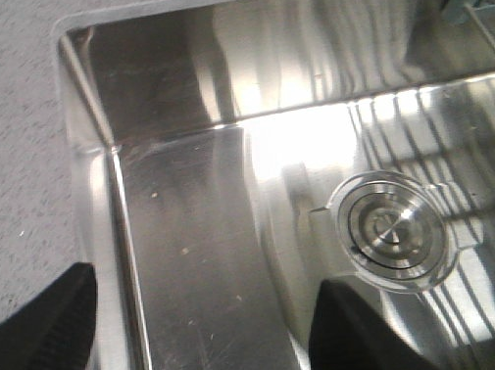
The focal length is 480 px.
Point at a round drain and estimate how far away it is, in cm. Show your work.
Pixel: (389, 229)
Opposite edges: (360, 174), (423, 289)
Apparent span = sqrt((423 - 360)^2 + (289 - 174)^2) = 131 px
True span ≈ 13.8 cm
Depth = focal length * true span / apparent span = 480 * 13.8 / 131 = 50.6 cm
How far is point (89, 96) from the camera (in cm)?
44.8
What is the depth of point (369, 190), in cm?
55.5
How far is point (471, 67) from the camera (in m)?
0.567
